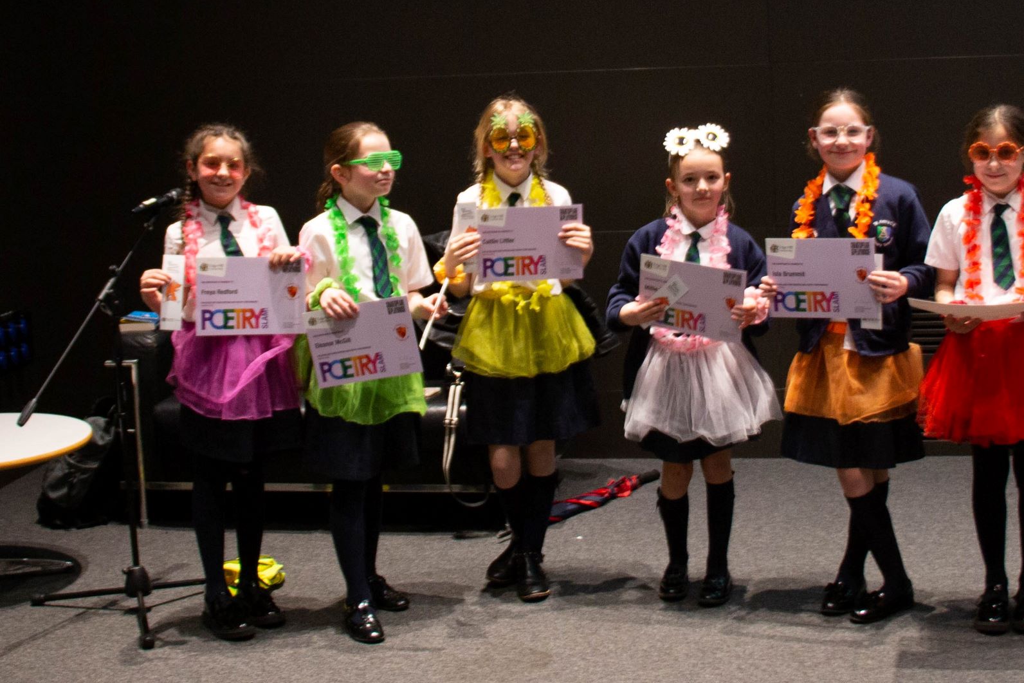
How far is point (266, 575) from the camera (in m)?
3.900
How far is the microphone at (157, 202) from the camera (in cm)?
341.6
